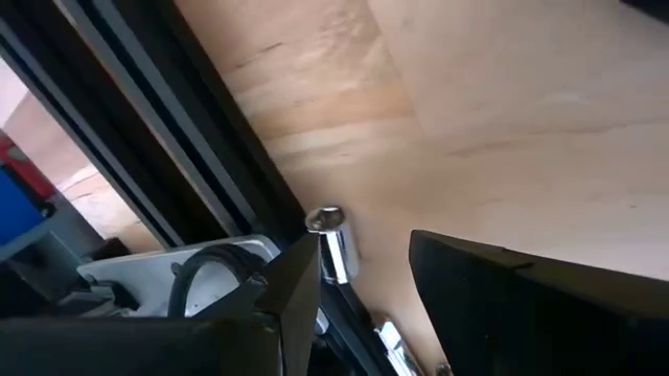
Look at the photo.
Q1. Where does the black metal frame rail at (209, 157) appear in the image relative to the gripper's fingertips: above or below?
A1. Above.

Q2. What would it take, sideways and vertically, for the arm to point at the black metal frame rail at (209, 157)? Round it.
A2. Left by 5 cm and up by 3 cm.

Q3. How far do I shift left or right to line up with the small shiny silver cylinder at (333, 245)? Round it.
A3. Left by 1 cm.

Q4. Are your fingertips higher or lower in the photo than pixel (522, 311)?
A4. Higher.

